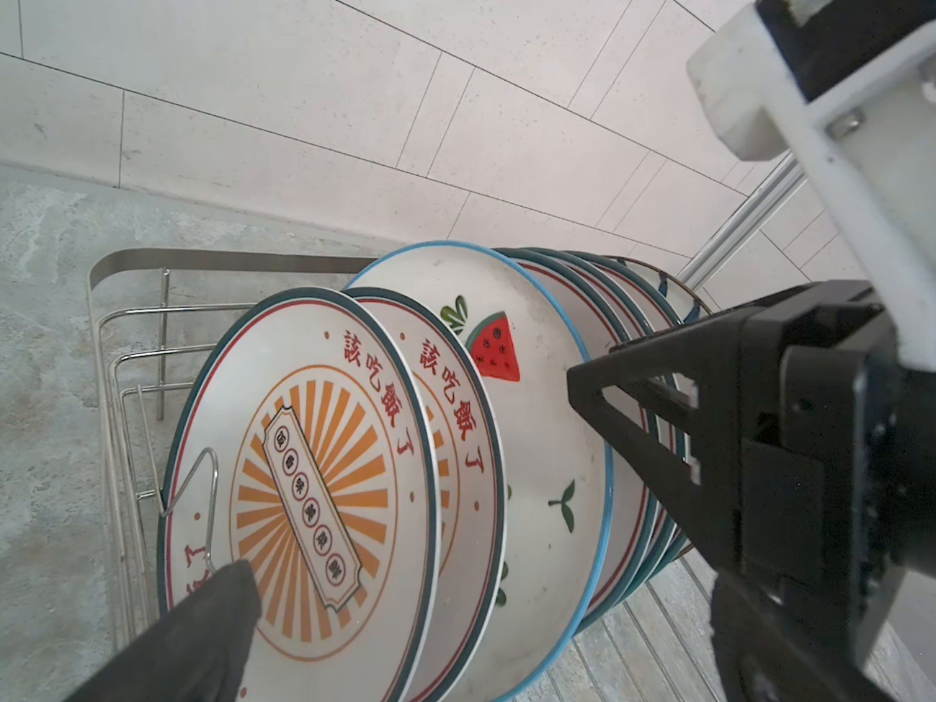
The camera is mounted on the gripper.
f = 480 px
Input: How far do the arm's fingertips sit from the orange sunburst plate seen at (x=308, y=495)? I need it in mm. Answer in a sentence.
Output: Right now, the orange sunburst plate seen at (x=308, y=495) is 137 mm from the gripper tips.
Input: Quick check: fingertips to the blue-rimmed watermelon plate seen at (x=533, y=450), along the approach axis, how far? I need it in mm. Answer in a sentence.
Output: In the gripper's forward direction, the gap from the tips to the blue-rimmed watermelon plate seen at (x=533, y=450) measures 99 mm.
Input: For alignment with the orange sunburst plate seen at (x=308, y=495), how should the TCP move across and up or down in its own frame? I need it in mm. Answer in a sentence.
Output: The alignment correction needed for the orange sunburst plate seen at (x=308, y=495) in gripper coordinates is 73 mm to the left and 70 mm down.
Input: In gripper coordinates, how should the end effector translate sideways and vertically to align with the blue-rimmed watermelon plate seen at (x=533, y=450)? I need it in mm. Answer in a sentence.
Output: Aligning the claw with the blue-rimmed watermelon plate seen at (x=533, y=450) in the end effector's frame takes 24 mm to the right and 55 mm down.
